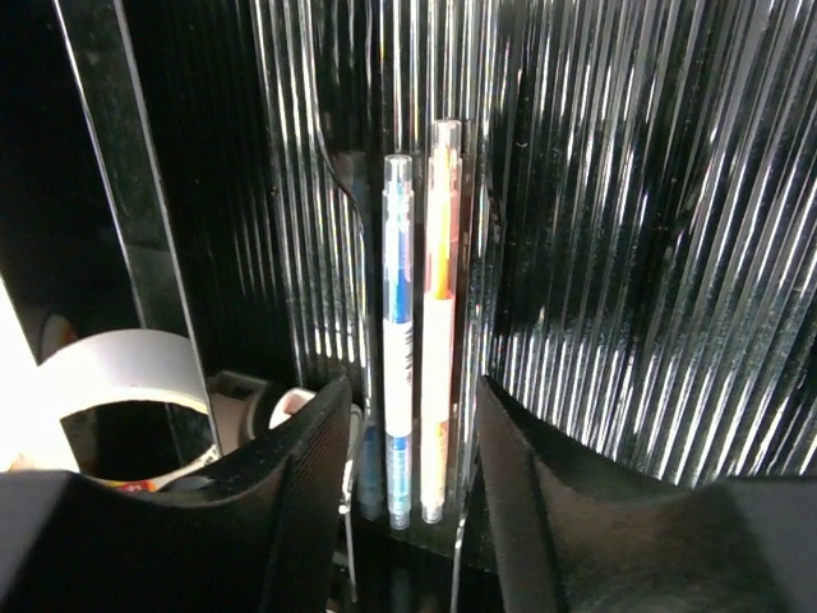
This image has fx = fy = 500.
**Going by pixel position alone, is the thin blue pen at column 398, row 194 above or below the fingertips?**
above

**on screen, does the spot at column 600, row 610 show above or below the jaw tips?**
below

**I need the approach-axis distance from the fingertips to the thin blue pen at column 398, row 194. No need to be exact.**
0.04 metres

